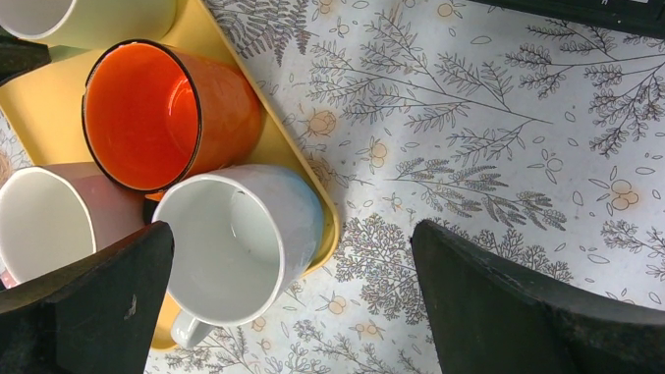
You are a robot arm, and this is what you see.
### Which direction and how far sideways to align the fingertips with the yellow tray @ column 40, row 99 (cm)?
23.1 left

### Say whether the orange-red cup is left of the gripper. Yes or no?
Yes

### From the fingertips, how far forward (along the gripper axis) is the orange-red cup (cm)? Number only.
17.0

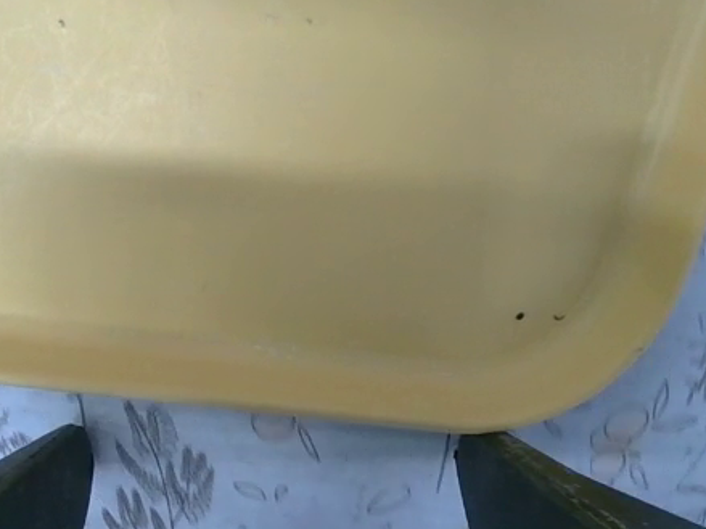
### Which direction and how far sideways to align the fingertips with the yellow tray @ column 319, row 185 (cm)?
0.9 right

### From the fingertips, how far forward (along the gripper axis) is the yellow tray (cm)? Number only.
2.4

